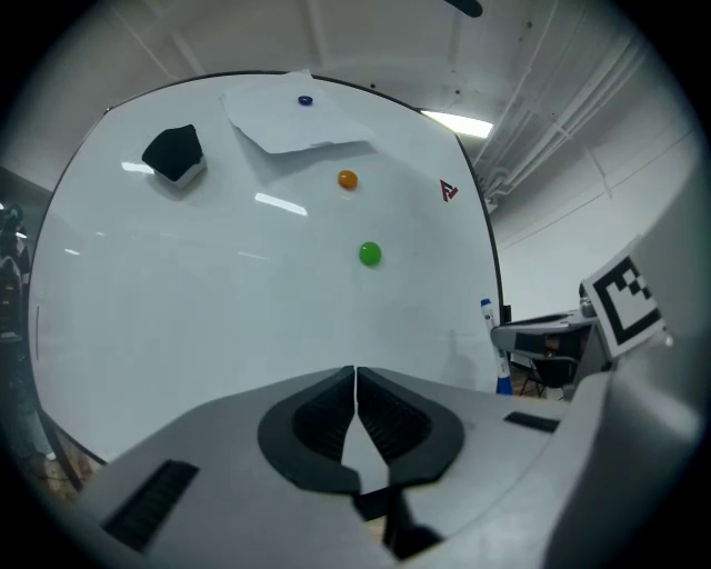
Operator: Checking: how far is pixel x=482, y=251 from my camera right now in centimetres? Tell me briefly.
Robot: Roughly 32.5cm from the viewpoint.
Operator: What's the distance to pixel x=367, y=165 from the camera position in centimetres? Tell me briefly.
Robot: 24.9cm, roughly.
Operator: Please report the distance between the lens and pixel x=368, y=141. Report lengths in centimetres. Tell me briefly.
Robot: Close to 26.1cm.
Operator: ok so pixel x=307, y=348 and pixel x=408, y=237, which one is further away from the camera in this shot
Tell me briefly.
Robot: Pixel x=408, y=237, I'd say.
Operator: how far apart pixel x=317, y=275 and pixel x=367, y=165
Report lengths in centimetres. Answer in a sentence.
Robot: My estimate is 20.8cm.
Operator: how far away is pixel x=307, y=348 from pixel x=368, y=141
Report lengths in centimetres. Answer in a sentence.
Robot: The distance is about 36.1cm.
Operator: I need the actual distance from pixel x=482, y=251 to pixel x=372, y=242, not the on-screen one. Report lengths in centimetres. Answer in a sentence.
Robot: It comes to 28.7cm.
